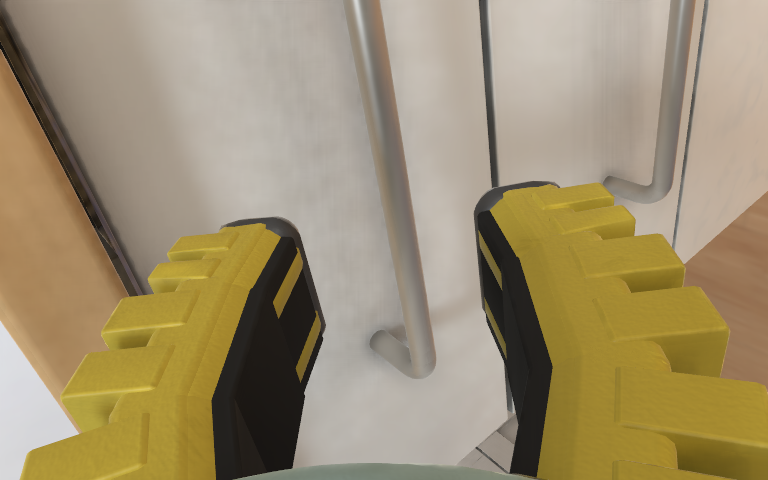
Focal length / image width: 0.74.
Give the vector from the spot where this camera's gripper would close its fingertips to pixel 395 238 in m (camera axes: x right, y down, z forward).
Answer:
(0.002, -0.011, 0.072)

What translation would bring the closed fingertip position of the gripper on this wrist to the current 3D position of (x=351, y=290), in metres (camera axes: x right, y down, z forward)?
(-0.015, 0.010, 0.115)

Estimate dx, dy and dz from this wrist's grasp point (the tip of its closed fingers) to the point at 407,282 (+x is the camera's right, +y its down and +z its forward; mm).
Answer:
(6, 4, 81)

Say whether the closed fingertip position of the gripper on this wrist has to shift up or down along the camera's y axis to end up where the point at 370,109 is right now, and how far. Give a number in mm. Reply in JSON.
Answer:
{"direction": "up", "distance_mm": 48}

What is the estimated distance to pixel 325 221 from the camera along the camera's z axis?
21.3cm

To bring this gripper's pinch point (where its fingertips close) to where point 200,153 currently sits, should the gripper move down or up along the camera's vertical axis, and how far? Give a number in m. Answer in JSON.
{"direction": "up", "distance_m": 0.037}

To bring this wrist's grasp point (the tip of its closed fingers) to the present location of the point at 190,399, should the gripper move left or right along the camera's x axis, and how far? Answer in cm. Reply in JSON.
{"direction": "left", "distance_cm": 2.9}

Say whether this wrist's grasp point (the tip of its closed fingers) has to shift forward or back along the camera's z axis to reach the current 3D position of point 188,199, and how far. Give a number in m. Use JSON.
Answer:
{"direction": "forward", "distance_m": 0.059}

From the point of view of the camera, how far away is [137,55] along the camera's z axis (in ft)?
0.504

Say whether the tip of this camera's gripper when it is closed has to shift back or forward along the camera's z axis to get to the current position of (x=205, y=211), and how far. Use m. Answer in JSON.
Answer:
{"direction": "forward", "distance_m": 0.064}

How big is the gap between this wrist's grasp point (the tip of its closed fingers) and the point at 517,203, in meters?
0.031

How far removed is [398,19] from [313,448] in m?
0.179

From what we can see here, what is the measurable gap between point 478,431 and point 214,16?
0.880 ft

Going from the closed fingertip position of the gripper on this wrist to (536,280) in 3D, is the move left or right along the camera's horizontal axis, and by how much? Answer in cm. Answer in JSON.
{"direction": "right", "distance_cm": 2.2}

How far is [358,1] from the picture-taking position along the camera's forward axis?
0.149m

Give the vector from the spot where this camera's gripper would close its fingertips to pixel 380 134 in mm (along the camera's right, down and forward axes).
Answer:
(-3, -42, 51)

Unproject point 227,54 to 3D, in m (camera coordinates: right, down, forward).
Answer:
(-0.046, -0.054, 0.169)

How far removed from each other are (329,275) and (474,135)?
0.285 ft

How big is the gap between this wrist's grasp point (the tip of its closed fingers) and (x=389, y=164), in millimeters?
66

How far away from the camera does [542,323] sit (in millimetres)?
82
